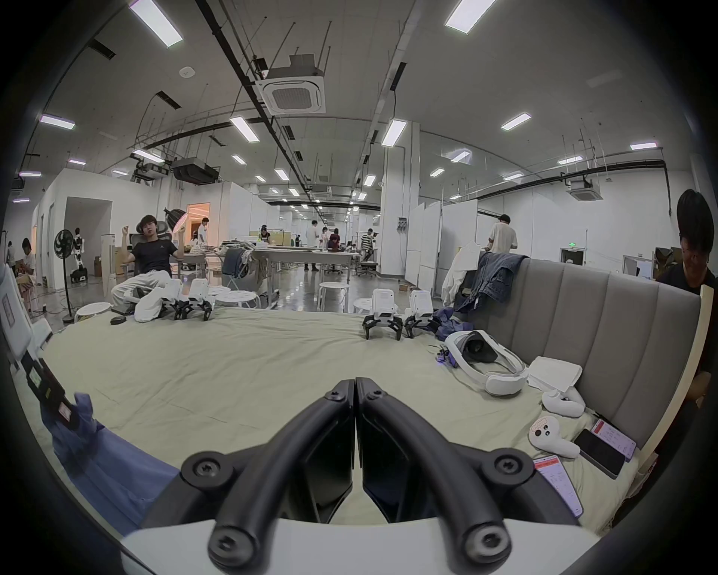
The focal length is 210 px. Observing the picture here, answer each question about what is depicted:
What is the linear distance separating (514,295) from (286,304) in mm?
2970

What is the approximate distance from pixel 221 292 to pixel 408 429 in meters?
1.720

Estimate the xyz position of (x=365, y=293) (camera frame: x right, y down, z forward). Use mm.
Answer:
(120, 116, 4298)

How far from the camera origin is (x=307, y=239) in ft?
23.367

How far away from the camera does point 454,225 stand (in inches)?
133.51

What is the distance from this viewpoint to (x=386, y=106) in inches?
172.93

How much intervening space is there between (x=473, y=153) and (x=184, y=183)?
10502 millimetres

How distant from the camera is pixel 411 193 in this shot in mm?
5792

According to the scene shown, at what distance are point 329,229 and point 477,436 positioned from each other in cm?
734.6

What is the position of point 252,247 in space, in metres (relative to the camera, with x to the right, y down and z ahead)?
(-1.276, -0.483, 2.291)

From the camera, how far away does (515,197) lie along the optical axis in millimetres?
5987

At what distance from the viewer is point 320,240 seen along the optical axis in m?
7.137

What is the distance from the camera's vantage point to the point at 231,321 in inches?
32.19

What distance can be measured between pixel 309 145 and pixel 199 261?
6.177 meters

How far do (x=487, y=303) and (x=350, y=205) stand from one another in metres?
6.867

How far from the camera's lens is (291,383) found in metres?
0.473

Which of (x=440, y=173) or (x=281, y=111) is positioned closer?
(x=281, y=111)

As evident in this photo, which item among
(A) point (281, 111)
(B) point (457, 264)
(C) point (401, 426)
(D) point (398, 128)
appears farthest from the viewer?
(D) point (398, 128)

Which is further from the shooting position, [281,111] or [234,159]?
[234,159]

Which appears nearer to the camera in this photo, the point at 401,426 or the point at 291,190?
the point at 401,426

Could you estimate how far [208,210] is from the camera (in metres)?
5.670

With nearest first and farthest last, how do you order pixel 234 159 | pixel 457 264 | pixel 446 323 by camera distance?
pixel 446 323 → pixel 457 264 → pixel 234 159

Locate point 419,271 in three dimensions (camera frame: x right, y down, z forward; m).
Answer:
(1.315, -0.349, 4.518)
